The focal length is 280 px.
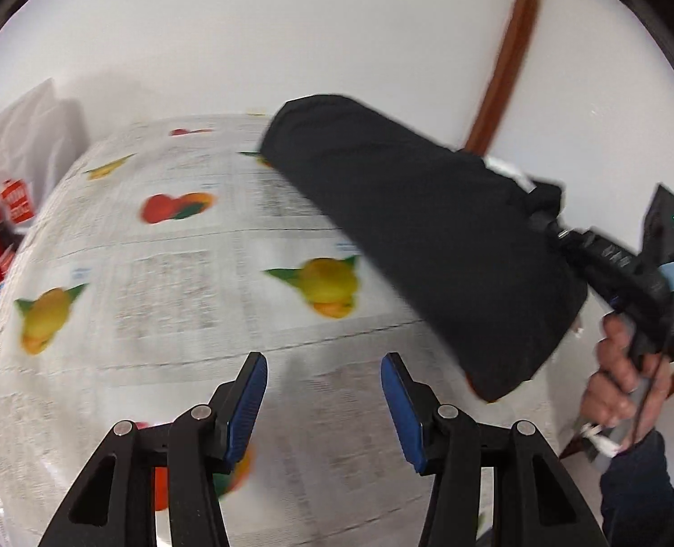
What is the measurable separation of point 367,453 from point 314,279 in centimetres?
13.2

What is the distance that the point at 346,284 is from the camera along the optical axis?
220 mm

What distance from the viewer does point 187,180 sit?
0.273 m

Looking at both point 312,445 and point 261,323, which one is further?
point 261,323

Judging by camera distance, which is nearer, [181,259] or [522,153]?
[181,259]

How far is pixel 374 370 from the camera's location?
17.2 cm

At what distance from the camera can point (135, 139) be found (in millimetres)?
322

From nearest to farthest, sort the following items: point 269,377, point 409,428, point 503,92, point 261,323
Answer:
1. point 409,428
2. point 269,377
3. point 261,323
4. point 503,92

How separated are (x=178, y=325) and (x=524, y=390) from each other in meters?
0.281

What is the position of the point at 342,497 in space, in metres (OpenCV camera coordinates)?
(0.005, 0.118, 0.111)

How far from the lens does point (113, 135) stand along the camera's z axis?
0.329 m

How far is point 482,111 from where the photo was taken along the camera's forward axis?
63.4 cm

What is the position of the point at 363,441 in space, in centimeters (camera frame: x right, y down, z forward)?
(1.6, 9.5, 13.7)

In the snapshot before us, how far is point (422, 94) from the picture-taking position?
22.57 inches

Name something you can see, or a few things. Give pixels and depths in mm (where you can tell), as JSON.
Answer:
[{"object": "large black garment", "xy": [418, 246]}, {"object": "fruit-print tablecloth", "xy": [171, 268], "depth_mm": 186}, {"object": "white shopping bag", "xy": [36, 129]}]

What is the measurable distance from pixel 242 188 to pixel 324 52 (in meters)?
0.397

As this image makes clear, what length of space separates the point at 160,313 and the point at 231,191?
0.536ft

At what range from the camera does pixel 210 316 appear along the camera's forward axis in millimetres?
173
